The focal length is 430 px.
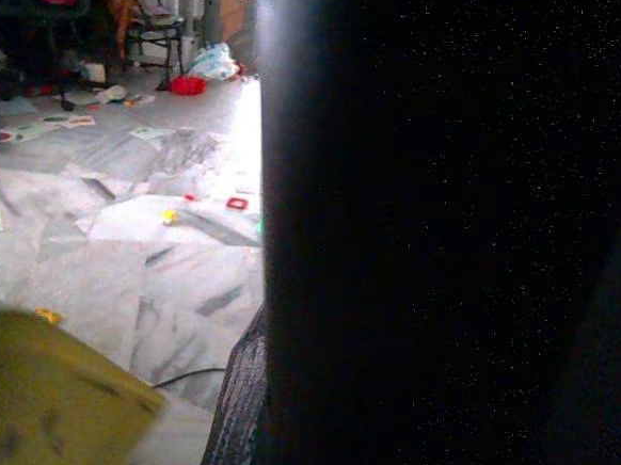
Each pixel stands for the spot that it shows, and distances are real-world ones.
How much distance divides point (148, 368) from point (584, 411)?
3.479 feet

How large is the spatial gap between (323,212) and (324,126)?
0.034ft

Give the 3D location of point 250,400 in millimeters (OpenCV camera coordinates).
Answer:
(-9, 26, 67)

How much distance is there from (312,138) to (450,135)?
0.054ft

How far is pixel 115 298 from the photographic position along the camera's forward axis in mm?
1162

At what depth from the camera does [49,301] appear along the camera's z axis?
111.8 centimetres

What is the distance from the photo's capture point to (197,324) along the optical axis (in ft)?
3.680

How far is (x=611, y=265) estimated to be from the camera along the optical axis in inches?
2.18

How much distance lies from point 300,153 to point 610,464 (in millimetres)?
60

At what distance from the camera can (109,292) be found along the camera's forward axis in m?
1.173

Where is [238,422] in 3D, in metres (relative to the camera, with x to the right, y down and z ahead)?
(-0.011, 0.029, 0.066)

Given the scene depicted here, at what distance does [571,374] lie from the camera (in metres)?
0.060

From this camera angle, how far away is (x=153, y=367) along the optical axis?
3.284ft

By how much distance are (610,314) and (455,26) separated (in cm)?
4.2

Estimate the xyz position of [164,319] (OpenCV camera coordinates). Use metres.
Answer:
(-0.374, 0.224, 1.121)

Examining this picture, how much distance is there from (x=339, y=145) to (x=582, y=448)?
0.177 feet

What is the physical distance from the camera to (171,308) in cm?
115.6

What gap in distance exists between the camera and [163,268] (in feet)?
4.219
